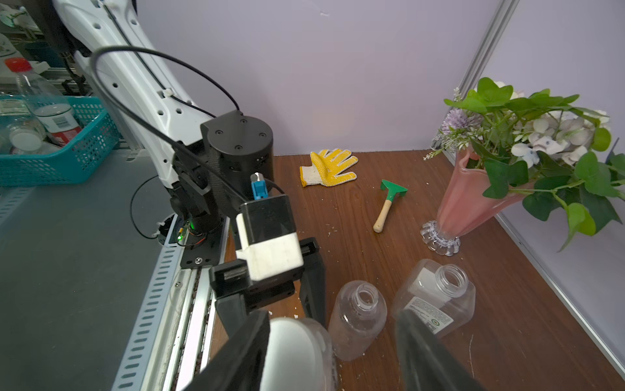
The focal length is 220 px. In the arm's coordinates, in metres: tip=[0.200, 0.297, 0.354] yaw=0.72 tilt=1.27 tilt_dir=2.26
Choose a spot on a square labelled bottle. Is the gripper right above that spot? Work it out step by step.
Square labelled bottle: pixel (437, 292)
Where the gripper would land: below the image
Error right in the image ≈ 0.184 m
Error up in the image ≈ 0.108 m
Image right, in the arm's axes = (cos(yaw), sin(yaw)) = (cos(0.72), sin(0.72)) = (0.752, 0.659)
Image up, in the arm's axes = (-sin(yaw), cos(yaw)) = (-0.659, 0.752)
Move = error right * image right + error up * image up = 0.184 * (0.752, 0.659) + 0.108 * (-0.659, 0.752) = (0.067, 0.202) m
Goal = tip + move = (0.200, 0.297) + (0.067, 0.202) = (0.267, 0.499) m
Length of the move = sqrt(0.067^2 + 0.202^2) = 0.213 m
Lined up (within 0.02 m)? 0.213 >= 0.02, so no
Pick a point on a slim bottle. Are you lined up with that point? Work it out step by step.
Slim bottle: pixel (359, 312)
Where the gripper would land: below the image
Error right in the image ≈ 0.063 m
Error up in the image ≈ 0.072 m
Image right, in the arm's axes = (cos(yaw), sin(yaw)) = (cos(0.72), sin(0.72)) = (0.752, 0.659)
Image up, in the arm's axes = (-sin(yaw), cos(yaw)) = (-0.659, 0.752)
Move = error right * image right + error up * image up = 0.063 * (0.752, 0.659) + 0.072 * (-0.659, 0.752) = (0.000, 0.096) m
Goal = tip + move = (0.200, 0.297) + (0.000, 0.096) = (0.200, 0.393) m
Length of the move = sqrt(0.000^2 + 0.096^2) = 0.096 m
Lined up (within 0.02 m)? 0.096 >= 0.02, so no
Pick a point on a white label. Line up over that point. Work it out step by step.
White label: pixel (435, 318)
Where the gripper would land: below the image
Error right in the image ≈ 0.202 m
Error up in the image ≈ 0.094 m
Image right, in the arm's axes = (cos(yaw), sin(yaw)) = (cos(0.72), sin(0.72)) = (0.752, 0.659)
Image up, in the arm's axes = (-sin(yaw), cos(yaw)) = (-0.659, 0.752)
Move = error right * image right + error up * image up = 0.202 * (0.752, 0.659) + 0.094 * (-0.659, 0.752) = (0.090, 0.204) m
Goal = tip + move = (0.200, 0.297) + (0.090, 0.204) = (0.290, 0.501) m
Length of the move = sqrt(0.090^2 + 0.204^2) = 0.223 m
Already lined up (within 0.02 m)? 0.223 >= 0.02, so no
